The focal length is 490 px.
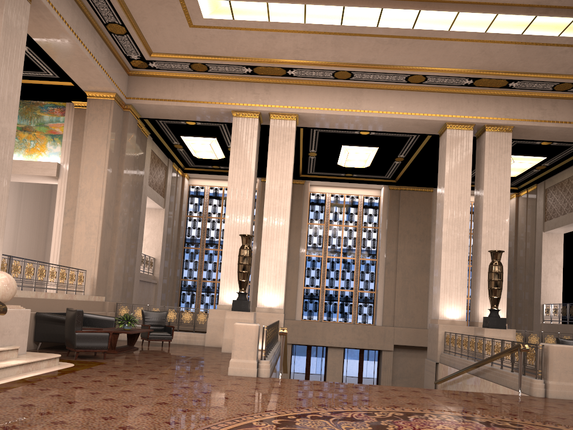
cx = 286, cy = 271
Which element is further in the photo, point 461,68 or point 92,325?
point 461,68

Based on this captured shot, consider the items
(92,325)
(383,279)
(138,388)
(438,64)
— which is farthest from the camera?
(383,279)

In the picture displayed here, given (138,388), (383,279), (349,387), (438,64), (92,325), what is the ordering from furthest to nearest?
1. (383,279)
2. (438,64)
3. (92,325)
4. (349,387)
5. (138,388)

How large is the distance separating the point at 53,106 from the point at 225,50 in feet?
17.1

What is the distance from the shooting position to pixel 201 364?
8.78m

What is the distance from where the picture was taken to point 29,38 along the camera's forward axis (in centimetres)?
1033

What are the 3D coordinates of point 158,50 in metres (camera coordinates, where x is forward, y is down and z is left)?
(12.33, -5.54, 3.21)

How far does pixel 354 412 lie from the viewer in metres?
5.38

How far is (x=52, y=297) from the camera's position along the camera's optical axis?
33.5 feet

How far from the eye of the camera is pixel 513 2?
980 cm

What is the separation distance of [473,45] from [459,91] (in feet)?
6.58

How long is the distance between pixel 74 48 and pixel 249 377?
321 inches

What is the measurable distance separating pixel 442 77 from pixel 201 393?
10.5 m

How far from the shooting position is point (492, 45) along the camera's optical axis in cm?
1114

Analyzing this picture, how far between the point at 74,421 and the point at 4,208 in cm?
572

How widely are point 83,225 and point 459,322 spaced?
9973 mm

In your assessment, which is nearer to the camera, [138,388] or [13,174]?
[138,388]

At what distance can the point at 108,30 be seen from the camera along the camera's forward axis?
11429 mm

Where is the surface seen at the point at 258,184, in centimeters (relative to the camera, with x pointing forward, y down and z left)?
(2014, -356, 113)

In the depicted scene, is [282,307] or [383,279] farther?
[383,279]

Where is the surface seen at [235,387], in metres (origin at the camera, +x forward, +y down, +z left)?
(6.52, 1.53, 0.67)

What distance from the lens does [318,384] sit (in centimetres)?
728

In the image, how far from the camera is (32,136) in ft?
44.4
